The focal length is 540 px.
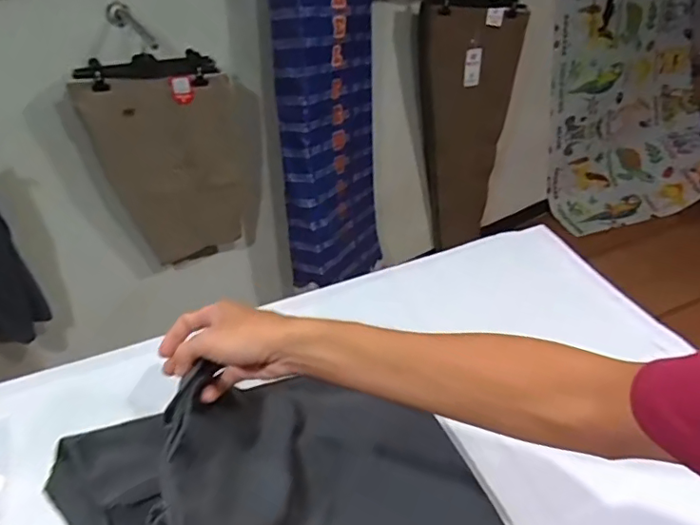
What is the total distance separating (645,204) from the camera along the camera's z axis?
2.355 metres

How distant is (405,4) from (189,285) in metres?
1.154

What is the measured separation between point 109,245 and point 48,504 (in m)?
1.182

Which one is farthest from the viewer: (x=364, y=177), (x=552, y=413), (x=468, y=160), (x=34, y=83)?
(x=468, y=160)

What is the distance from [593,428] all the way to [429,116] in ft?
5.468

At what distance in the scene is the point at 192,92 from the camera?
1376mm

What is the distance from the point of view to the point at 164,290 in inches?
68.17

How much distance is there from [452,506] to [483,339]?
151mm

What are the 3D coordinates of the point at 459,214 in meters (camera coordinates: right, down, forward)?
(0.439, -0.192, 2.153)

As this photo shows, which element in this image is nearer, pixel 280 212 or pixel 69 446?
pixel 69 446

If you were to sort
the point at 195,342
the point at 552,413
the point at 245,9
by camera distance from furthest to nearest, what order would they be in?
the point at 245,9, the point at 195,342, the point at 552,413

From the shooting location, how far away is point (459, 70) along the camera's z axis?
1823mm

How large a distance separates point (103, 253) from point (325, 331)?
132.5 cm

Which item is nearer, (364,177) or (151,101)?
(151,101)

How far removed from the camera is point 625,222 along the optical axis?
2.411m

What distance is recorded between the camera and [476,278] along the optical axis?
73.5 cm

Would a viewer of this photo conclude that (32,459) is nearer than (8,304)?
Yes

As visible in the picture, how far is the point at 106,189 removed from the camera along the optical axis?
1.483m

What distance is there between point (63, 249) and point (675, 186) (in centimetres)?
239.4

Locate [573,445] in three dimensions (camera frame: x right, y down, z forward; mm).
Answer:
(169, 139, 409)

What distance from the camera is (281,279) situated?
6.249 ft

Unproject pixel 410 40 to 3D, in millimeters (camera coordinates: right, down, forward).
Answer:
(204, -749, 1817)

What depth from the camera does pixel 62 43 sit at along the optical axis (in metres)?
1.315
